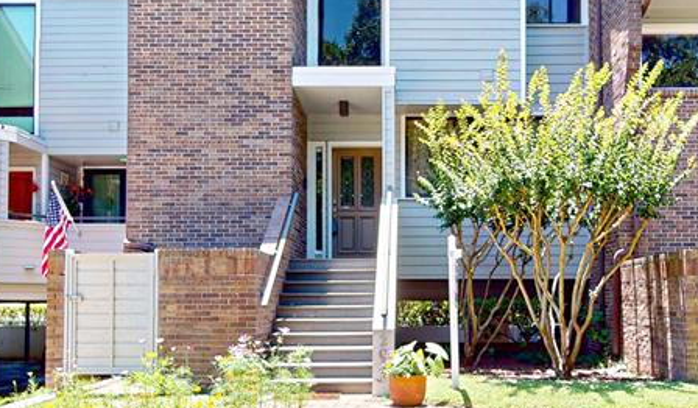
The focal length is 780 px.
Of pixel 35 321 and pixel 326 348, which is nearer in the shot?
pixel 326 348

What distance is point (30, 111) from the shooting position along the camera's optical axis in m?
16.2

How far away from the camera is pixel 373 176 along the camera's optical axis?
14356 millimetres

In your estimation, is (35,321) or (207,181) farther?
(35,321)

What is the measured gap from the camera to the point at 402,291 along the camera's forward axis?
1363cm

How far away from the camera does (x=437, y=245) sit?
13.2 metres

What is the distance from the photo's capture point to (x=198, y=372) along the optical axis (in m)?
9.51

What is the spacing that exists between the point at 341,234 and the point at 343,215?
1.13 ft

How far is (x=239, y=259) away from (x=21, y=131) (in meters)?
7.96

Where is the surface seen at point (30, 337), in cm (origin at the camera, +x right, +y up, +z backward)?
(-807, -332, -1972)

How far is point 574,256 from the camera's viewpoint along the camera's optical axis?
13.2 m

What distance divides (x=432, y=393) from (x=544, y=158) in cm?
327

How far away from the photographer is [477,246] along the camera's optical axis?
41.9 feet

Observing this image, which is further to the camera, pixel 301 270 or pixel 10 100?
pixel 10 100

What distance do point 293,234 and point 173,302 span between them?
114 inches

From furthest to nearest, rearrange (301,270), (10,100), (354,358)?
(10,100) → (301,270) → (354,358)

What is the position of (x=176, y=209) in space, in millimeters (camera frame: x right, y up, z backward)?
(-2670, -63, -11948)

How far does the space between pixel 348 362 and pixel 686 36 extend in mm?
8826

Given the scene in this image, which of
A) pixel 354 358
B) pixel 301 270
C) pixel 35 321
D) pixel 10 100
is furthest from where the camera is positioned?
pixel 35 321

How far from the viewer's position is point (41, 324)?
68.4 feet

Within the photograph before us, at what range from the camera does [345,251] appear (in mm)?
14202

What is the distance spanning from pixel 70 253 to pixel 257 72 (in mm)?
3961

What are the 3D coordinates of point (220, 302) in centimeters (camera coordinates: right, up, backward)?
(-158, -118, -954)
